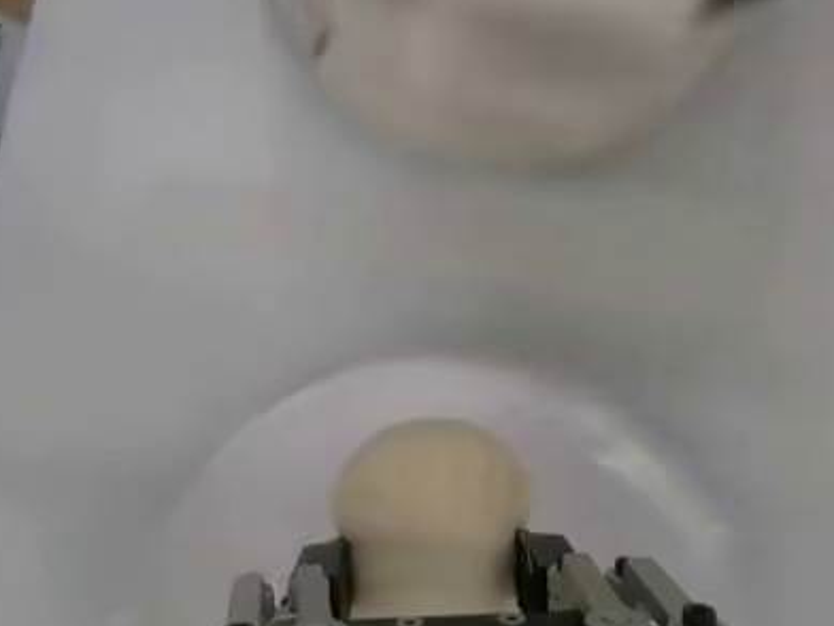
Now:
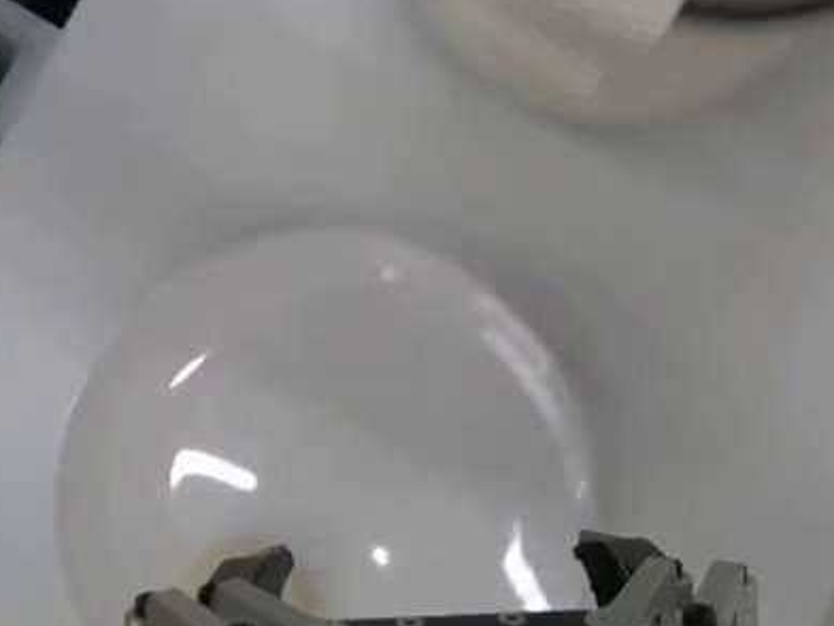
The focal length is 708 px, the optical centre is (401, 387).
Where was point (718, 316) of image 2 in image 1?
[770, 300]
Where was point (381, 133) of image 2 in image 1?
[350, 244]
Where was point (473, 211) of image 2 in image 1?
[478, 289]
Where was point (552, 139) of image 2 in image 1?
[527, 186]
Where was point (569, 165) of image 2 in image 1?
[555, 205]
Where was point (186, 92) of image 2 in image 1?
[126, 279]
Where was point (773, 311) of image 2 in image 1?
[822, 274]
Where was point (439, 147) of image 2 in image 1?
[416, 237]
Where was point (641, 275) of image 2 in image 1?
[676, 289]
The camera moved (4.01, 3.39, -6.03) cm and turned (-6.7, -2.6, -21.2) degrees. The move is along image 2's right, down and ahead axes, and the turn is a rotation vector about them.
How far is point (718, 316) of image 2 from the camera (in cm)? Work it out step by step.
Same point in image 1: (770, 300)
Lens distortion: small
Without the rotation = (770, 300) rotated by (6.7, 2.6, 21.2) degrees = (837, 365)
Parallax in x = 837 − 718 = 119 px
Pixels from centre = 837 − 401 = 436 px
Depth = (focal length × move right − pixels from centre × move ahead) / parallax = (708 × 4.01 − 436 × (-6.03)) / 119 = (2839.08 − (-2629.08)) / 119 = 5468.16 / 119 = 46.0 cm
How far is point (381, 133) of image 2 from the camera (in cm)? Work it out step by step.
Same point in image 1: (350, 244)
Lens distortion: small
Without the rotation = (350, 244) rotated by (6.7, 2.6, 21.2) degrees = (453, 154)
Parallax in x = 453 − 381 = 72 px
Pixels from centre = 453 − 401 = 52 px
Depth = (focal length × move right − pixels from centre × move ahead) / parallax = (708 × 4.01 − 52 × (-6.03)) / 72 = (2839.08 − (-313.56)) / 72 = 3152.64 / 72 = 43.8 cm
